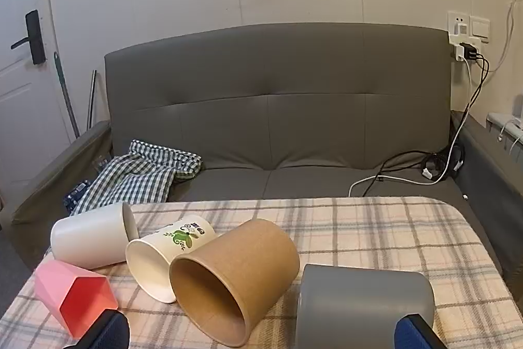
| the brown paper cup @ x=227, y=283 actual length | 12 centimeters |
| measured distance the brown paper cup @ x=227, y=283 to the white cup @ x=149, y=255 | 12 centimeters |
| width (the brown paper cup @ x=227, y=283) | 7 centimeters |
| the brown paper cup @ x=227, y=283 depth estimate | 22 centimeters |
